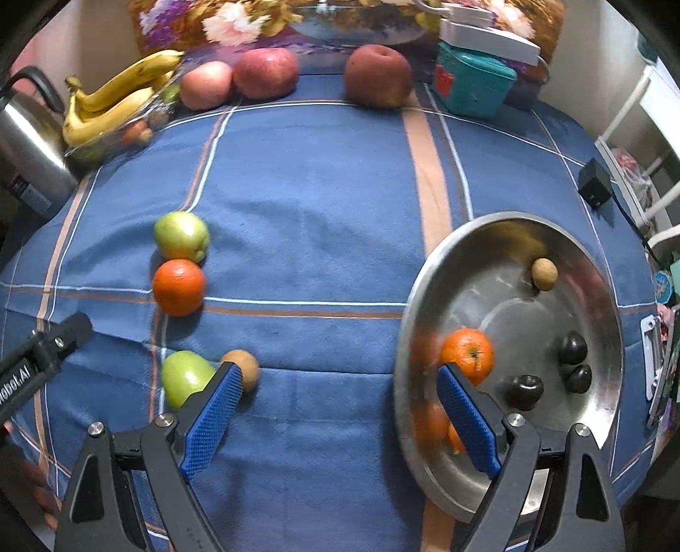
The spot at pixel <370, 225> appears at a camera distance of 7.5 in.
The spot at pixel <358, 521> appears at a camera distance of 4.7 in.
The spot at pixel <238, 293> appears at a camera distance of 6.9 in.
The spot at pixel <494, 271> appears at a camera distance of 7.2 in.
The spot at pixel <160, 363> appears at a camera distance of 6.1 in.
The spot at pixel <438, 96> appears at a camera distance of 10.5 in.
